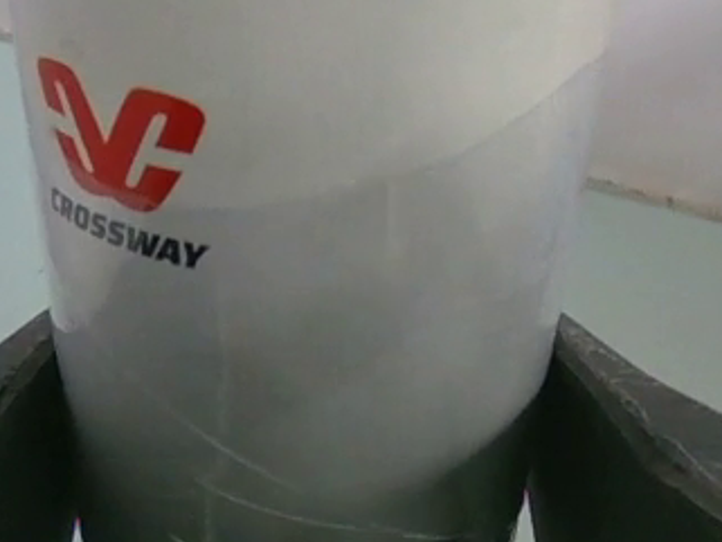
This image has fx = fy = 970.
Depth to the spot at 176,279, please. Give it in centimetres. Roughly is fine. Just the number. 9
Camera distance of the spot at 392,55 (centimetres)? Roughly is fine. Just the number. 8
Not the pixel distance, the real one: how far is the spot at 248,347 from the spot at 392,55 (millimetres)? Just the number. 31
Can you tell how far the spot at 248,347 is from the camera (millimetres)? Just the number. 92
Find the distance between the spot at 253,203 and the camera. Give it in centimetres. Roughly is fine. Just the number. 8
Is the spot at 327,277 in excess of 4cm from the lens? yes
